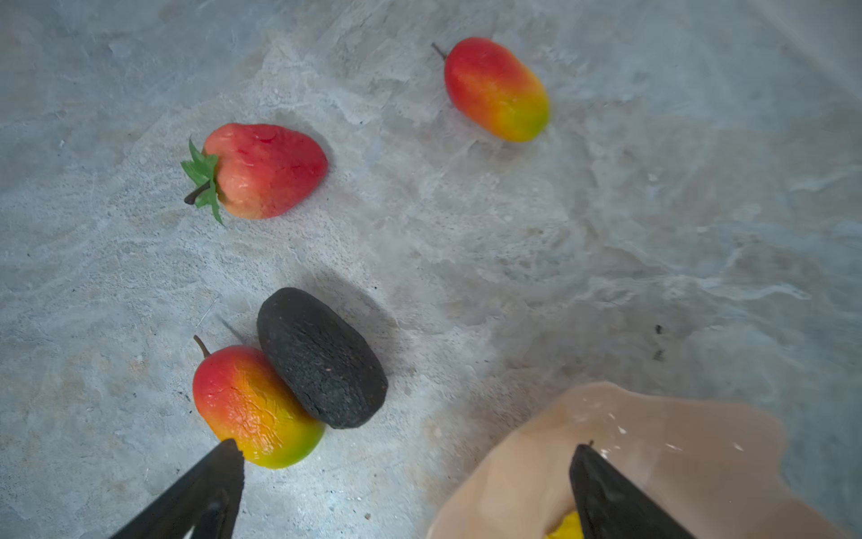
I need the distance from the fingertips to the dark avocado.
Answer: Roughly 9.6 centimeters
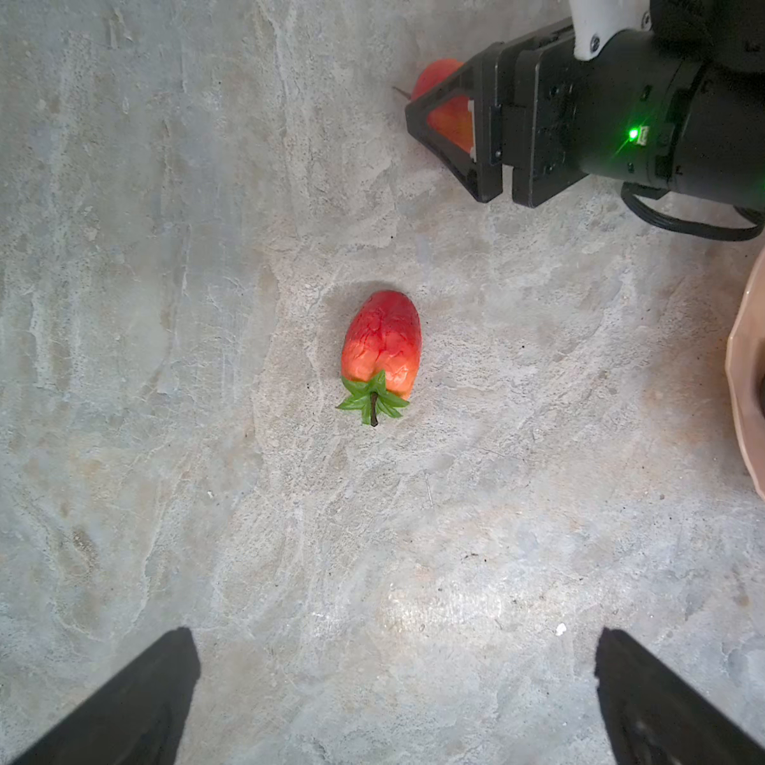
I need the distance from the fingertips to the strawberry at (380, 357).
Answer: Roughly 18.0 centimeters
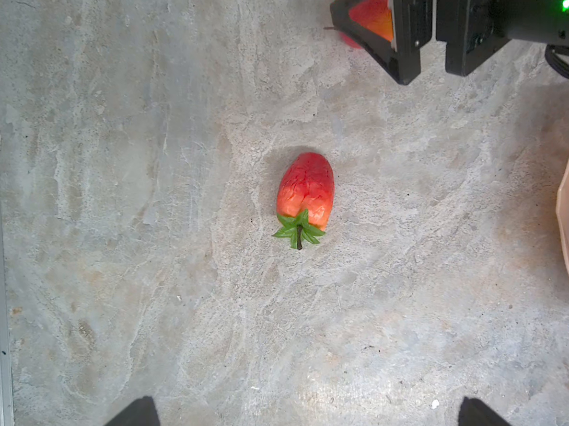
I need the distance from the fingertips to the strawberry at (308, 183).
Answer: Roughly 19.9 centimeters
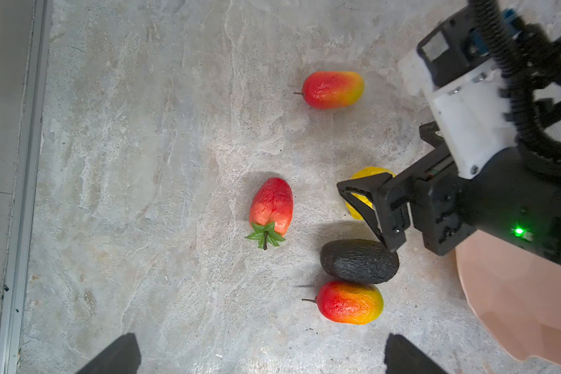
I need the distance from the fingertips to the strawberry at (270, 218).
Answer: Roughly 21.0 centimeters
